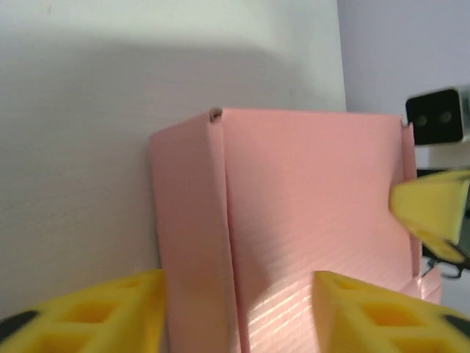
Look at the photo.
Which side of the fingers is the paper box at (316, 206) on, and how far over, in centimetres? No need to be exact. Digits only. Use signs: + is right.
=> 3
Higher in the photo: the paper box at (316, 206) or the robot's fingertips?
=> the paper box at (316, 206)
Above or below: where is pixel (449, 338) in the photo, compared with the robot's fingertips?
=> below
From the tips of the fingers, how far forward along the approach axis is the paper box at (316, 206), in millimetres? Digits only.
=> 26
